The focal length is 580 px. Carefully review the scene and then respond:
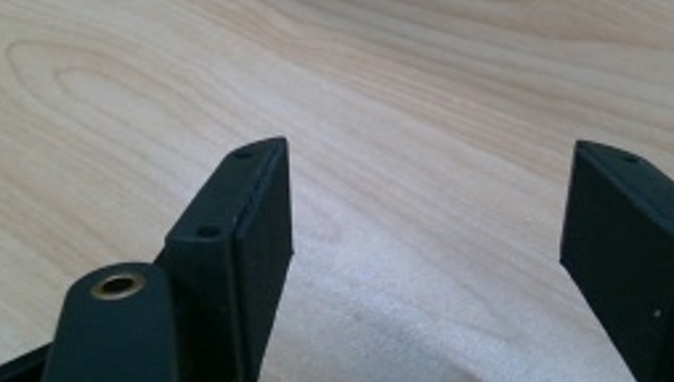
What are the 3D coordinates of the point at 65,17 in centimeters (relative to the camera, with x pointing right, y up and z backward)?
(-9.1, 5.8, -19.7)

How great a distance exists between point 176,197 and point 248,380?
8.2 centimetres

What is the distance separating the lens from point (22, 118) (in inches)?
6.64

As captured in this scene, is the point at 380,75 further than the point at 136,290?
Yes

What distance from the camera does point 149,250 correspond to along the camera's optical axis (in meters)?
0.143

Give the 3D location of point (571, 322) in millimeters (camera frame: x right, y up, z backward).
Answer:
(55, -31, -133)

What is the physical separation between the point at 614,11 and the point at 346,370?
0.169m

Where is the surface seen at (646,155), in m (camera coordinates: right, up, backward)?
(0.092, 0.011, -0.164)

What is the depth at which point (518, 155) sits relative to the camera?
16.4 cm

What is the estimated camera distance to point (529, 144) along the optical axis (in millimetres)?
166

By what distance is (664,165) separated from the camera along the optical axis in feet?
0.532

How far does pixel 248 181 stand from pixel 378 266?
2.43 inches

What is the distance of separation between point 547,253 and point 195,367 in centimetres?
9.8

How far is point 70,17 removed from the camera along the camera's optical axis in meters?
0.197

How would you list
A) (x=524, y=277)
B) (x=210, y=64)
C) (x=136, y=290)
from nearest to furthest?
(x=136, y=290) → (x=524, y=277) → (x=210, y=64)

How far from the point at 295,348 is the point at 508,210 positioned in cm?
6.6

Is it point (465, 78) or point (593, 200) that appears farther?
point (465, 78)

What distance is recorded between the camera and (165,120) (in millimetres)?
169

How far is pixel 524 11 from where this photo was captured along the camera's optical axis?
0.206 m

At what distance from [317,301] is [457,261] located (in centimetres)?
3.6

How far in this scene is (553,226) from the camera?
149mm

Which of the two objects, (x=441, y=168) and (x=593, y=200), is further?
(x=441, y=168)

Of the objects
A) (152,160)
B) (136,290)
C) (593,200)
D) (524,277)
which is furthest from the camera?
(152,160)
